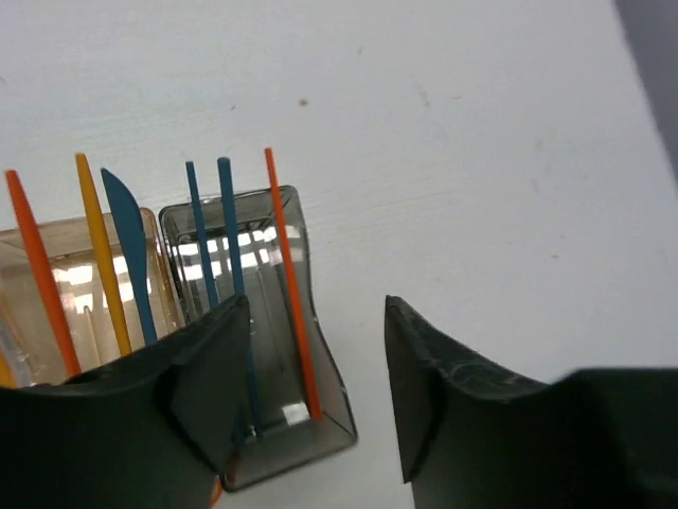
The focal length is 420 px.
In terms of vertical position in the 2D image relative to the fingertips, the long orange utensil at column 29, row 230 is further up.
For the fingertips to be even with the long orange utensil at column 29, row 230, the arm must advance 0.058 metres.
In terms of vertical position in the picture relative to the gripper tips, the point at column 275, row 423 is further down.
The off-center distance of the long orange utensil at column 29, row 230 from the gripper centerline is 0.146 metres to the left.
